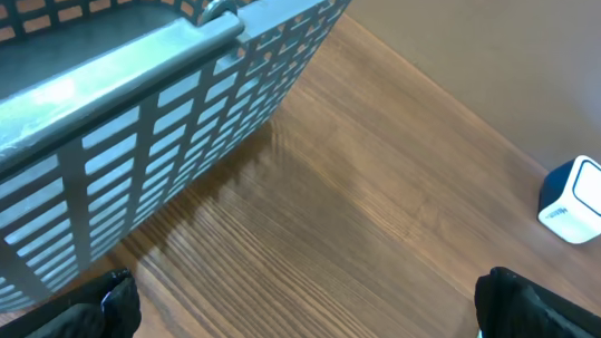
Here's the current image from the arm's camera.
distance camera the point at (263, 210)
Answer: The distance from the camera to the point at (263, 210) is 0.419m.
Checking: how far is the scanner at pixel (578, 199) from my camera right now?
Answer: Seen from the camera, the scanner at pixel (578, 199) lies at a depth of 0.562m.
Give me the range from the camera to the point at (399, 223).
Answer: The photo places the point at (399, 223) at a depth of 0.484m.
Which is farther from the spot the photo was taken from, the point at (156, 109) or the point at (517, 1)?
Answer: Of the point at (156, 109) and the point at (517, 1), the camera is farther from the point at (517, 1).
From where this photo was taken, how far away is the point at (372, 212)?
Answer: The point at (372, 212) appears at a camera distance of 0.476m.
